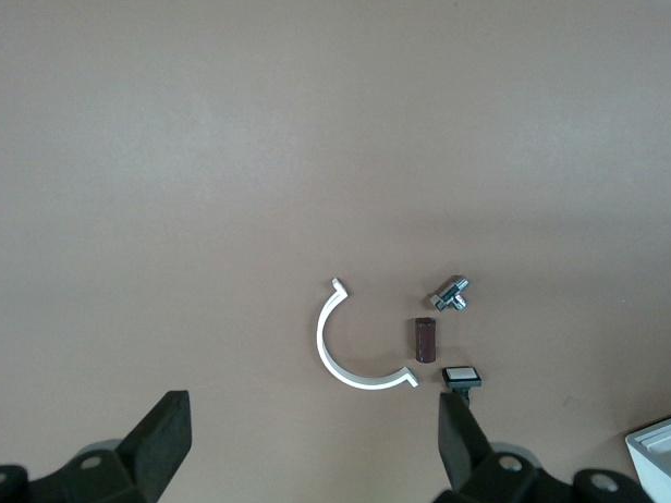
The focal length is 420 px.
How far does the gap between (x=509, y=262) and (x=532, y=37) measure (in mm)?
307

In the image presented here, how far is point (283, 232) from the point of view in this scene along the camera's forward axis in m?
0.604

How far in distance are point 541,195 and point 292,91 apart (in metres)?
0.377

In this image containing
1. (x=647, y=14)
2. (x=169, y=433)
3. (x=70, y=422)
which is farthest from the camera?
(x=70, y=422)

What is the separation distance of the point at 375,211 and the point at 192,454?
1.563 ft

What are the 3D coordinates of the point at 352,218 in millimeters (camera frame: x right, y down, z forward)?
(24, -47, 600)

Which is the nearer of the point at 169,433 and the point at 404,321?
the point at 169,433

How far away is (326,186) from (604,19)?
16.99 inches

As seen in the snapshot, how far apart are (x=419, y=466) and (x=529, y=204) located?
1.448 ft

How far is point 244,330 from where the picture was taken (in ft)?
2.061

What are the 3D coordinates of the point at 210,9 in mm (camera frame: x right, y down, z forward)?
(-164, -318, 556)

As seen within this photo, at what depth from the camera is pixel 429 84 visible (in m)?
0.570

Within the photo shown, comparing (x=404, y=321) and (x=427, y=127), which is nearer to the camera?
(x=427, y=127)

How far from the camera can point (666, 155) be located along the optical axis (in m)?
0.585

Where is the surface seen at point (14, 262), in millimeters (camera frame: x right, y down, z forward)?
(-465, 17, 612)

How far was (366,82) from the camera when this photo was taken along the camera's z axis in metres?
0.570

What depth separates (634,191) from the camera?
0.593 metres

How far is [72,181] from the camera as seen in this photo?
59.3cm

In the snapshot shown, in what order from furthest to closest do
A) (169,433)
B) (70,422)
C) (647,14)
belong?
(70,422) → (647,14) → (169,433)

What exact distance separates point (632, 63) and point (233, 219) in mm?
586

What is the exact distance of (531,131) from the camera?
58.0 centimetres

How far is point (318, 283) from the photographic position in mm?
616

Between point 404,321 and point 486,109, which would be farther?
point 404,321
